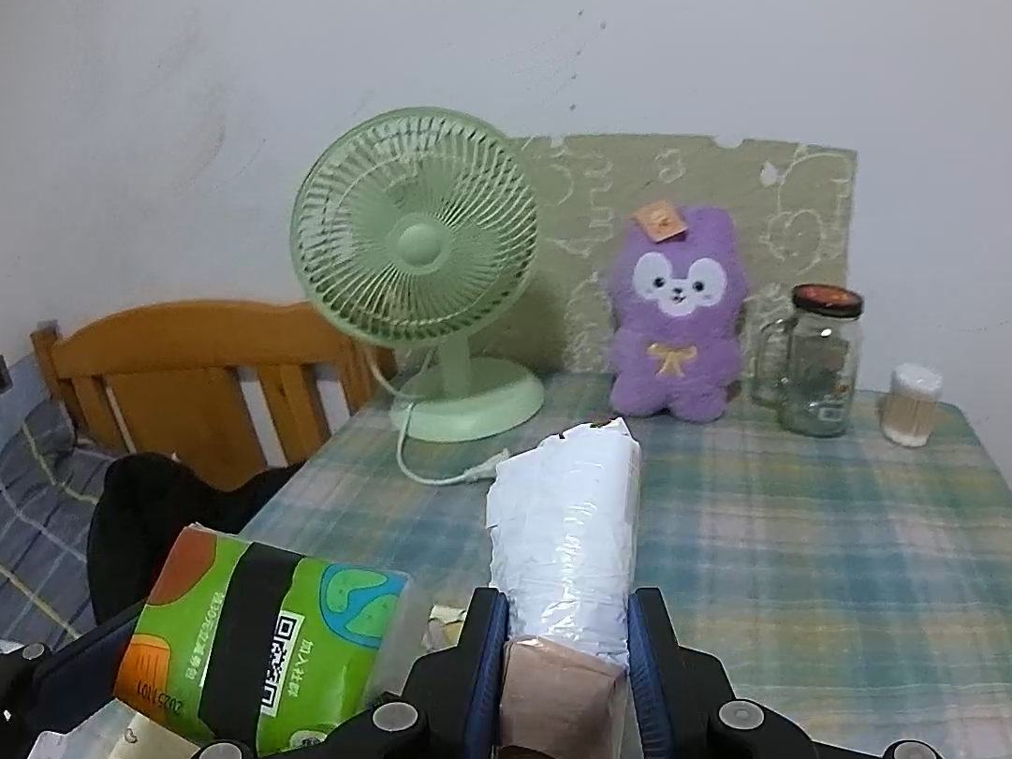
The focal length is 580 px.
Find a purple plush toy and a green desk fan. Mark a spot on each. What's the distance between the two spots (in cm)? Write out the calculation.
Purple plush toy: at (675, 292), depth ≈ 54.0 cm
Green desk fan: at (416, 221), depth ≈ 42.5 cm
Offset in the image plane ≈ 22.9 cm
Depth offset = 54.0 − 42.5 = 11.5 cm
Distance = √(offset in the image plane² + depth offset²) = √(22.9² + 11.5²) = 25.6 cm
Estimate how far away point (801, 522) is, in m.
0.44
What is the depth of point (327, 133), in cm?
58.7
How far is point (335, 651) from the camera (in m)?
0.11
